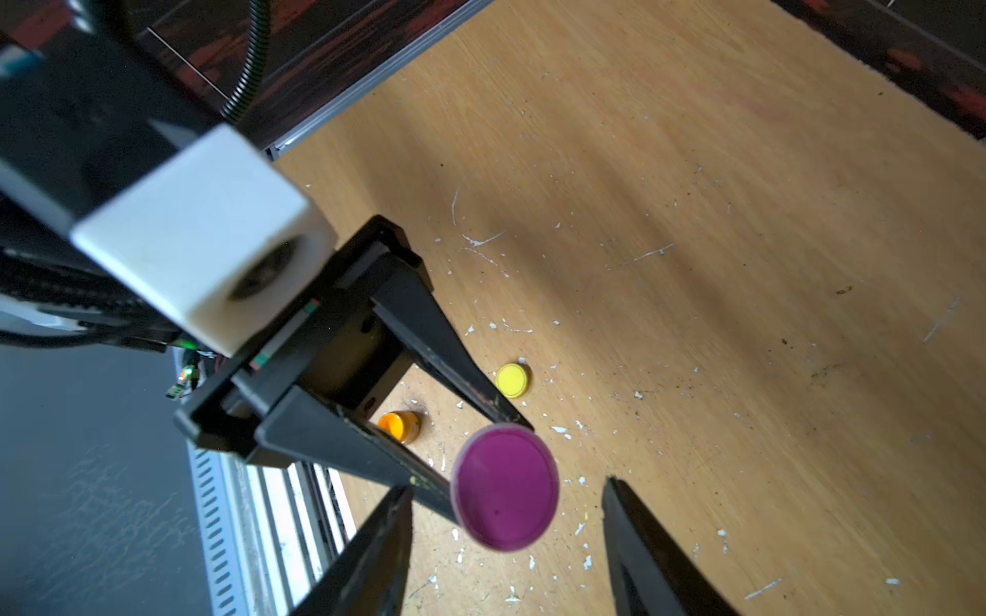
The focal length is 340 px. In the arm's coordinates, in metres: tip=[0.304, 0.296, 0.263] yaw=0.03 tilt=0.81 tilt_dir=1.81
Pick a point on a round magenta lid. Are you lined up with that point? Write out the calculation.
Round magenta lid: pixel (505, 473)
Going straight down, the gripper lands at: (505, 498)
Offset right in the picture ≈ 0.000 m
Offset up in the picture ≈ 0.006 m
Picture right, in the arm's axes = (cos(yaw), sin(yaw)) = (cos(0.03), sin(0.03)) = (1.000, 0.030)
Picture up, in the arm's axes = (-sin(yaw), cos(yaw)) = (-0.030, 1.000)
Move = offset right * picture right + offset up * picture up = 0.000 * (1.000, 0.030) + 0.006 * (-0.030, 1.000) = (0.000, 0.006) m
Goal = tip + move = (0.304, 0.296) + (0.000, 0.006) = (0.304, 0.302) m
Distance to move = sqrt(0.000^2 + 0.006^2) = 0.006 m
Lined up (within 0.02 m)? 0.006 < 0.02, so yes
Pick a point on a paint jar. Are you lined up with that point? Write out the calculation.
Paint jar: pixel (402, 424)
Going straight down, the gripper lands at: (505, 498)
Offset right in the picture ≈ -0.151 m
Offset up in the picture ≈ 0.022 m
Picture right, in the arm's axes = (cos(yaw), sin(yaw)) = (cos(0.03), sin(0.03)) = (1.000, 0.030)
Picture up, in the arm's axes = (-sin(yaw), cos(yaw)) = (-0.030, 1.000)
Move = offset right * picture right + offset up * picture up = -0.151 * (1.000, 0.030) + 0.022 * (-0.030, 1.000) = (-0.152, 0.017) m
Goal = tip + move = (0.304, 0.296) + (-0.152, 0.017) = (0.152, 0.313) m
Distance to move = sqrt((-0.152)^2 + 0.017^2) = 0.153 m
Lined up (within 0.02 m)? 0.153 >= 0.02, so no
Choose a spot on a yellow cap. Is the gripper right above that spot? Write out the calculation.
Yellow cap: pixel (511, 375)
Going straight down, the gripper lands at: (505, 498)
Offset right in the picture ≈ -0.042 m
Offset up in the picture ≈ 0.067 m
Picture right, in the arm's axes = (cos(yaw), sin(yaw)) = (cos(0.03), sin(0.03)) = (1.000, 0.030)
Picture up, in the arm's axes = (-sin(yaw), cos(yaw)) = (-0.030, 1.000)
Move = offset right * picture right + offset up * picture up = -0.042 * (1.000, 0.030) + 0.067 * (-0.030, 1.000) = (-0.044, 0.066) m
Goal = tip + move = (0.304, 0.296) + (-0.044, 0.066) = (0.260, 0.362) m
Distance to move = sqrt((-0.044)^2 + 0.066^2) = 0.079 m
Lined up (within 0.02 m)? 0.079 >= 0.02, so no
